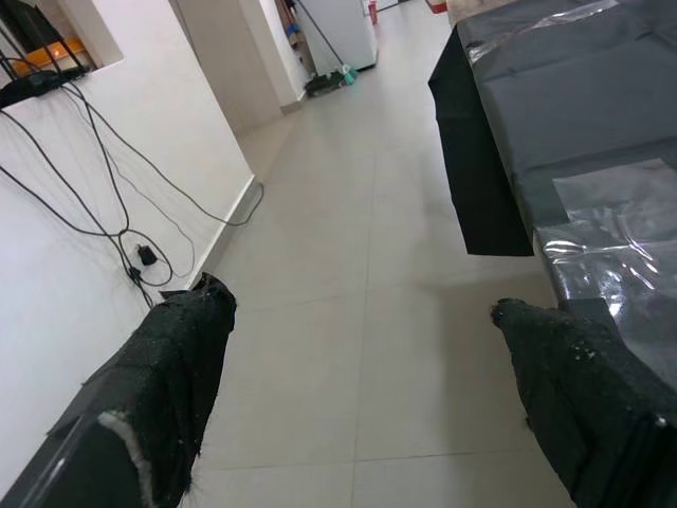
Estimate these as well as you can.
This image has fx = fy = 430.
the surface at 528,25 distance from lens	53 cm
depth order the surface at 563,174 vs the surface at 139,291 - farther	The surface at 139,291
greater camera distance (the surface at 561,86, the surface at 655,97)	The surface at 561,86
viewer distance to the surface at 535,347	9 cm
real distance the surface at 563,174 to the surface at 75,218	132 cm
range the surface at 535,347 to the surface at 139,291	152 cm
